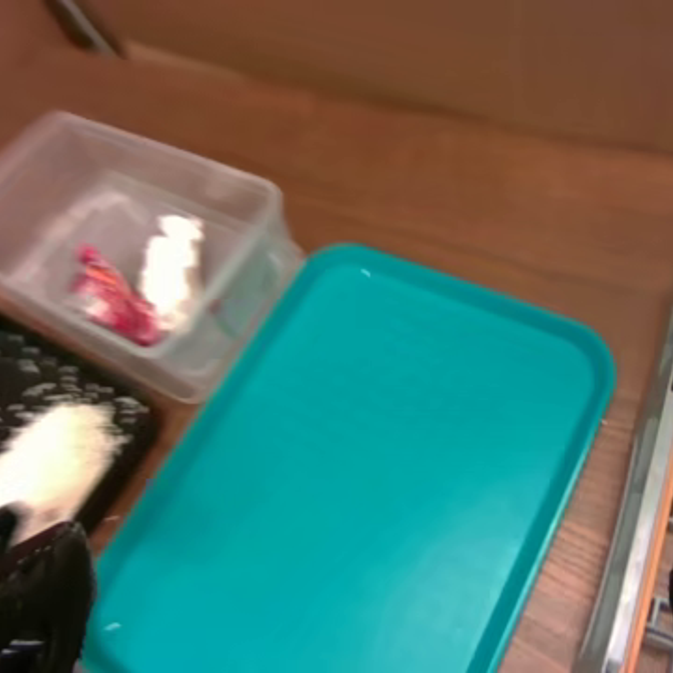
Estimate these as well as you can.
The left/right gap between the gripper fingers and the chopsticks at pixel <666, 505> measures 17 cm to the right.
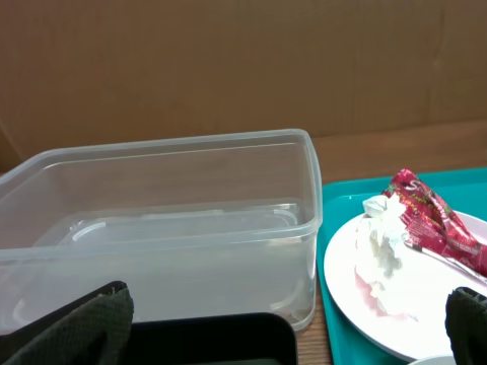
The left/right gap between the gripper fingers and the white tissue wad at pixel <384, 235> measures 8 cm to the right.
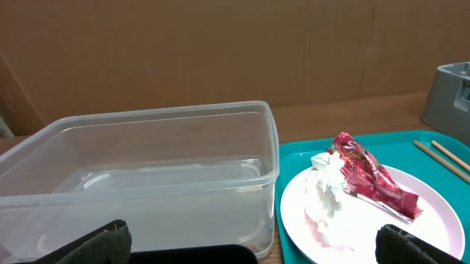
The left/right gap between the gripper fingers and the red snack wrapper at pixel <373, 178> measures 15 cm to the right.
